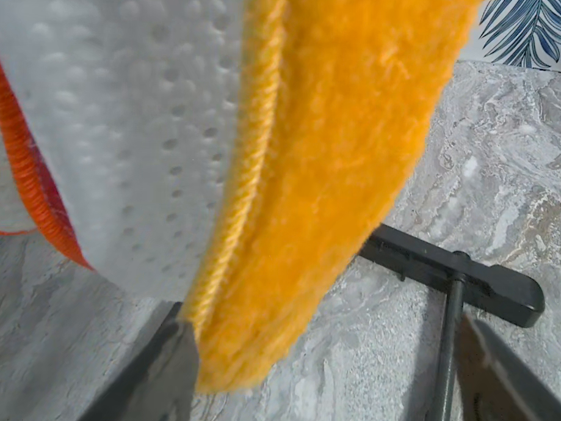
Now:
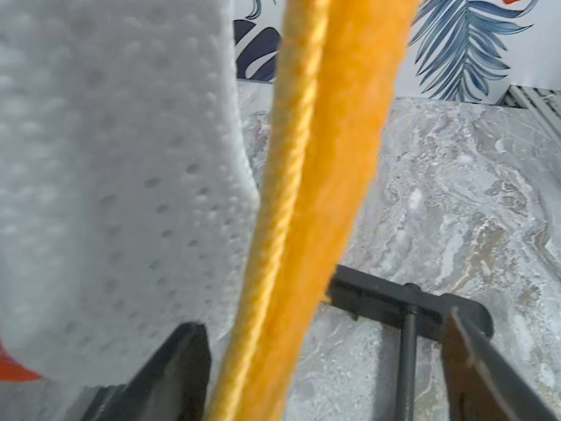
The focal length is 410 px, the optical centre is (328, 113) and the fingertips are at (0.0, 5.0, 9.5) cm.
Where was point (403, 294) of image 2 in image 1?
[451, 261]
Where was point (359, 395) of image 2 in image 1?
[402, 351]
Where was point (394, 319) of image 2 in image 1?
[440, 284]
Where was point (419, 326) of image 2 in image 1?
[465, 293]
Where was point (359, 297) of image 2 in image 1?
[406, 259]
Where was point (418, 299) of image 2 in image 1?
[466, 267]
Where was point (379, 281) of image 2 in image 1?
[427, 245]
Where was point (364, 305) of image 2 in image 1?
[411, 267]
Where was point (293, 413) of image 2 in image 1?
[338, 359]
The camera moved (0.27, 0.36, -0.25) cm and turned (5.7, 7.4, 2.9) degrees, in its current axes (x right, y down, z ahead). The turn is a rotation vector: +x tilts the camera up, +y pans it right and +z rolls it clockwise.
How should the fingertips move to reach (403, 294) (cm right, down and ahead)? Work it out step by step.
Same point in image 1: (451, 261)
Lens distortion: small
Without the rotation = (451, 261) rotated by (-5.7, -7.4, -2.9) degrees = (407, 298)
Disparity in x = 407 - 403 = 4 px, too small to triangulate
Estimated depth ~ 33.5 cm
Right of the camera ~ 6.2 cm
Down from the camera ~ 13.8 cm
Offset = (right, down, depth) - fingertips = (6.2, 13.8, 33.5) - (0.0, 5.0, 9.5) = (6.2, 8.8, 24.0) cm
Is that point where the fingertips would close? no
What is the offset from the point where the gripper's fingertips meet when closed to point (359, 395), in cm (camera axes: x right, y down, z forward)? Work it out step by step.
Same point in image 1: (402, 351)
Lens distortion: small
Without the rotation = (402, 351) rotated by (-5.7, -7.4, -2.9) degrees = (365, 401)
Disparity in x = 365 - 359 = 6 px, too small to triangulate
Estimated depth ~ 29.0 cm
Right of the camera ~ 2.2 cm
Down from the camera ~ 18.7 cm
Offset = (right, down, depth) - fingertips = (2.2, 18.7, 29.0) - (0.0, 5.0, 9.5) = (2.2, 13.7, 19.5) cm
Is that point where the fingertips would close? no
